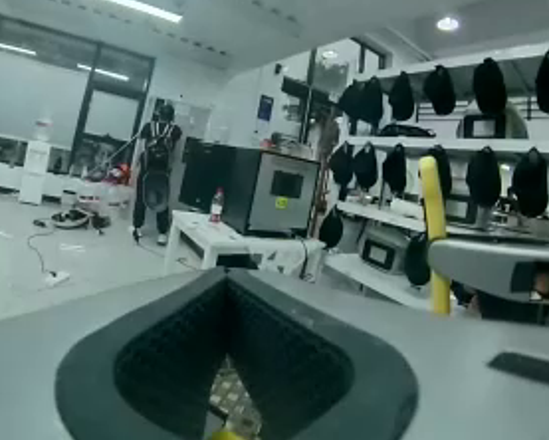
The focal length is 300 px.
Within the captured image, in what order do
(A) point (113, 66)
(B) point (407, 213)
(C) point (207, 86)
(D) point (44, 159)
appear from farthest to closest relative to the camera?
(C) point (207, 86) → (A) point (113, 66) → (D) point (44, 159) → (B) point (407, 213)

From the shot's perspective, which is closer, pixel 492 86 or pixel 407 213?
pixel 492 86

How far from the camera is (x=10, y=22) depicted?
258.8 cm

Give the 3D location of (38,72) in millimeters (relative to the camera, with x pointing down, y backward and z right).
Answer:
(-1940, -3078, -3373)

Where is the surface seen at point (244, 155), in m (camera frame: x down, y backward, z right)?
(-0.361, -1.675, -0.164)

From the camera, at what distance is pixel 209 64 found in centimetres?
432.1

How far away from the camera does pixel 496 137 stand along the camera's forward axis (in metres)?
1.320

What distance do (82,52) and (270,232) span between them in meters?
4.036

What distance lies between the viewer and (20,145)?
3.249m

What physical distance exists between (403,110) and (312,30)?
2107 mm

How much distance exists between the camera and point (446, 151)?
56.98 inches

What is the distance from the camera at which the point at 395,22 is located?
238.9 centimetres

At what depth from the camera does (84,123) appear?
12.007 feet

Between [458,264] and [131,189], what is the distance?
424.5 centimetres

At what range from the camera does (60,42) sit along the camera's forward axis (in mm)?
3099

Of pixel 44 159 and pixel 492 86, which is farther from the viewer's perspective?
pixel 44 159

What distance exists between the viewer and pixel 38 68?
3.060 metres

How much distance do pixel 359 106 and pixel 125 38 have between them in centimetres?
378.9

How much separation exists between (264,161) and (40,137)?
10.936ft

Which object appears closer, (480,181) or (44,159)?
(480,181)

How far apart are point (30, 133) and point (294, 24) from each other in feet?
13.013

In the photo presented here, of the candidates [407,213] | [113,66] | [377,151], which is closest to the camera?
[407,213]

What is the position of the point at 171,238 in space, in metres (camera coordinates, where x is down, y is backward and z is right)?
(0.137, -1.844, -0.635)
